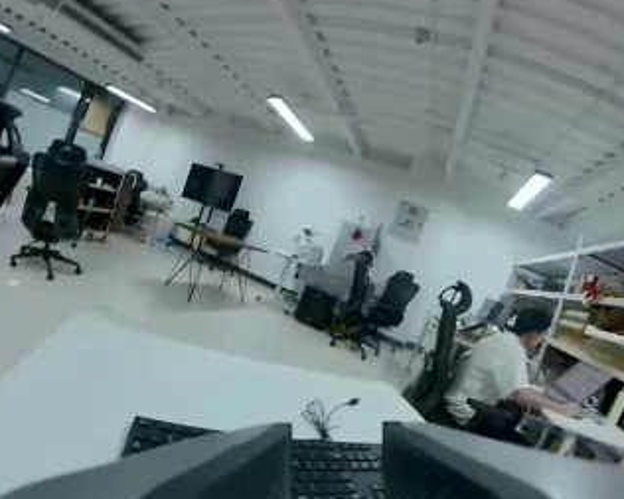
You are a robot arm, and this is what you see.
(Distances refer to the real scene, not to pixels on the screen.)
Measure the straight-line distance from the point at (x=309, y=310) to the point at (x=295, y=239). Tell me briefly.
=> Straight line: 3.2 feet.
Which is the far one, the point at (x=415, y=95) or the point at (x=405, y=221)? Answer in a sentence.
=> It's the point at (x=405, y=221).
Say whether the point at (x=188, y=300) is located less than 7.7 feet from the camera that shot this.
=> No
Please verify whether the lens is less than 3 feet from the point at (x=354, y=421).
=> Yes
Is it the case that the point at (x=295, y=239) is closer to the camera than the point at (x=79, y=154)?
=> No
